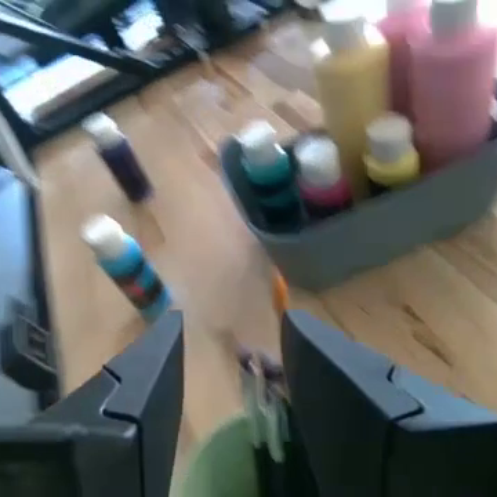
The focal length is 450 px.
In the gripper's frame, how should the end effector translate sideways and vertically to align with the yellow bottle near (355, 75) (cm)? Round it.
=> Right: 9 centimetres; up: 6 centimetres
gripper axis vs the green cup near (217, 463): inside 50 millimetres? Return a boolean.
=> False
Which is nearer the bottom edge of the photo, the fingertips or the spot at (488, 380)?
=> The spot at (488, 380)
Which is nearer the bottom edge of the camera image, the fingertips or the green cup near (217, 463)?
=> The green cup near (217, 463)
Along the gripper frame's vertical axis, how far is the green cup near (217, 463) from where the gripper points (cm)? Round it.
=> Down: 10 centimetres
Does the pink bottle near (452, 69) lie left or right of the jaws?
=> Right
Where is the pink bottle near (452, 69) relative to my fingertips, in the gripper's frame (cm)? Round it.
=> Right: 14 centimetres; up: 6 centimetres; forward: 19 centimetres
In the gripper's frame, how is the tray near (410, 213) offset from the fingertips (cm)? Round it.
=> Right: 13 centimetres; down: 3 centimetres; forward: 20 centimetres
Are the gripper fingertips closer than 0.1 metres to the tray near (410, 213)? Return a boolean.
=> False
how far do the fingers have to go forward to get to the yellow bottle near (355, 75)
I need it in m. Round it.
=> 0.22 metres
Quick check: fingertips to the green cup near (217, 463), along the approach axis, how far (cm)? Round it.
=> 5 centimetres
